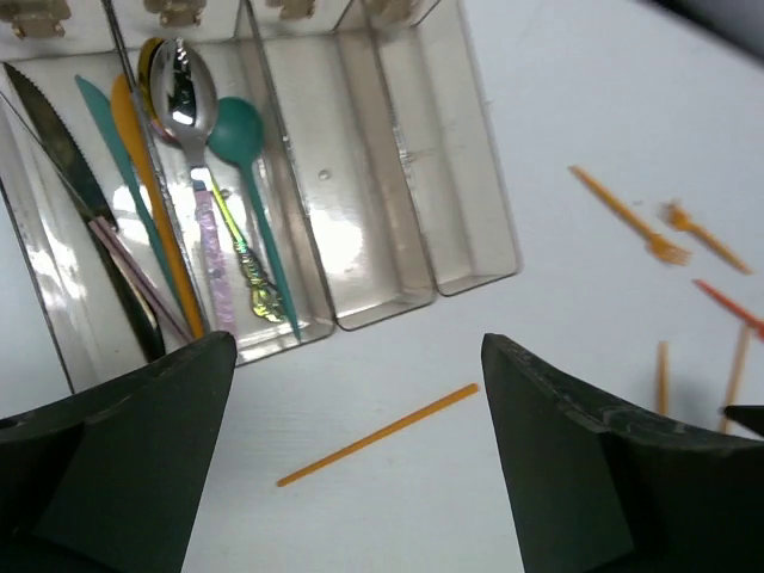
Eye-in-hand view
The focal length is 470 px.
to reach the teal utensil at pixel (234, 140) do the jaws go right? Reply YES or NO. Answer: NO.
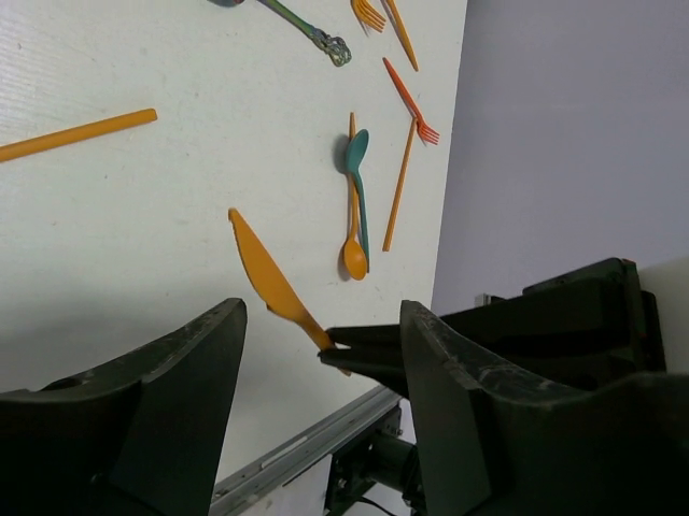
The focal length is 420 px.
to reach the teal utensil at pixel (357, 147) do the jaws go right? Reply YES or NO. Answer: YES.
